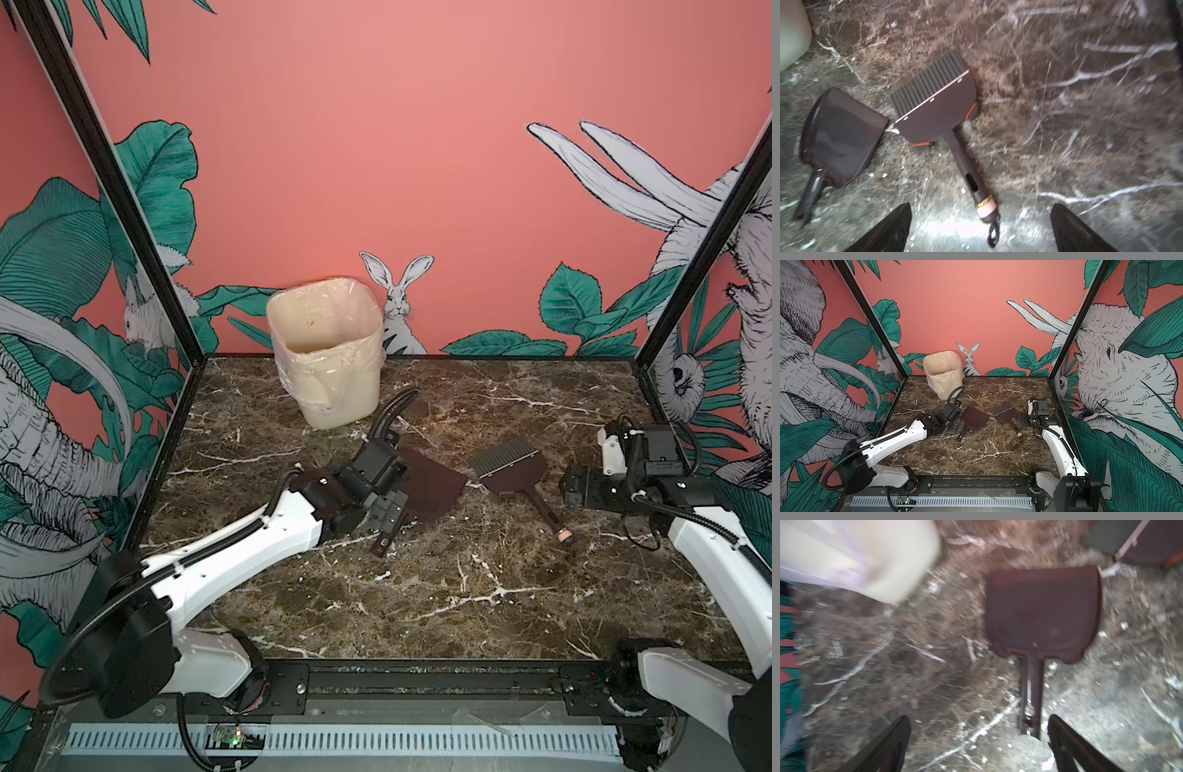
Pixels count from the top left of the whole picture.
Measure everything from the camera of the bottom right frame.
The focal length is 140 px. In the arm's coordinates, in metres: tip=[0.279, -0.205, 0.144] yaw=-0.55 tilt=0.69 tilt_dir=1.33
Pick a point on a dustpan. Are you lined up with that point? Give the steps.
Dustpan: pixel (1044, 611)
Where the gripper would land if lowered vertically: (996, 692)
Offset right in the image ≈ 0.079 m
Offset up in the image ≈ 0.119 m
Image right, in the arm's axes = (cos(yaw), sin(yaw)) = (cos(-0.55), sin(-0.55)) = (0.853, -0.523)
Image up, in the arm's axes = (-sin(yaw), cos(yaw)) = (0.523, 0.853)
Move = offset right × image right + offset up × image up = 0.079 × (0.853, -0.523) + 0.119 × (0.523, 0.853) = (0.130, 0.060) m
Target = tip + move = (0.279, -0.205) + (0.130, 0.060) = (0.409, -0.145) m
Length of the move = √(0.130² + 0.060²) = 0.143 m
Lined up (within 0.02 m)? 0.143 ≥ 0.02, so no
